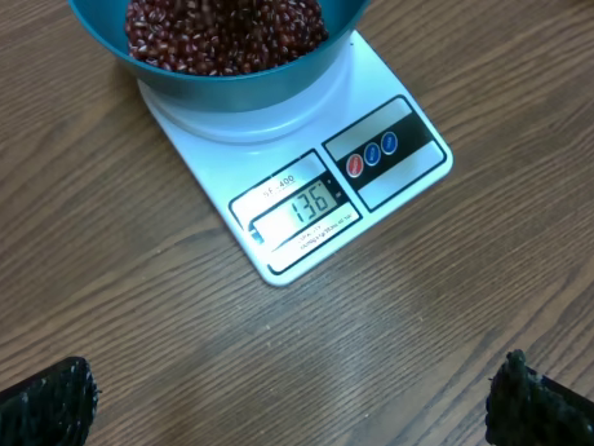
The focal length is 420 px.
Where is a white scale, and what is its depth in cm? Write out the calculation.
Pixel: (307, 166)
Endpoints: (205, 190), (387, 67)
Size in the image = √((387 − 205)² + (190 − 67)²) = 220 px
Actual size ≈ 15.0 cm
Distance from the camera = focal length × actual size ÷ size in the image = 420 × 15.0 ÷ 220 = 28.6 cm
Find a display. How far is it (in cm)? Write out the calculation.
Pixel: (305, 207)
Endpoints: (262, 237), (329, 190)
Size in the image = √((329 − 262)² + (237 − 190)²) = 82 px
Actual size ≈ 5.2 cm
Distance from the camera = focal length × actual size ÷ size in the image = 420 × 5.2 ÷ 82 = 26.6 cm
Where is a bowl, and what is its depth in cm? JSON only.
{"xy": [244, 92], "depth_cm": 21.3}
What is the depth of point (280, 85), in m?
0.220
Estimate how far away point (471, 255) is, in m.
0.281
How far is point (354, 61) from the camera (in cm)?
28.9
